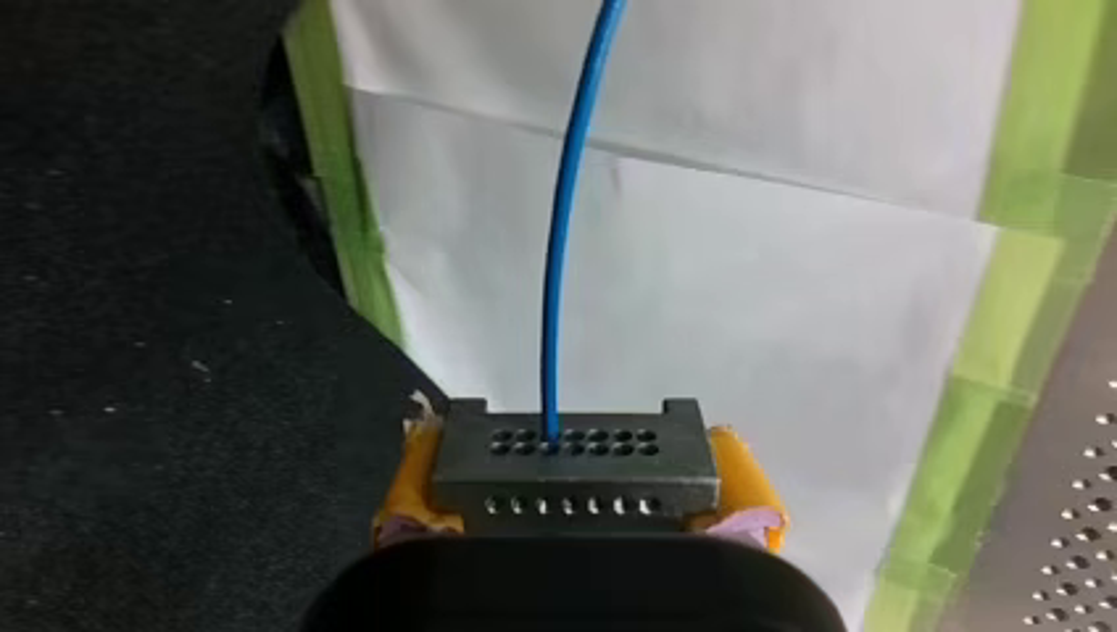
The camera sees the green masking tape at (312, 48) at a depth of 513 mm.
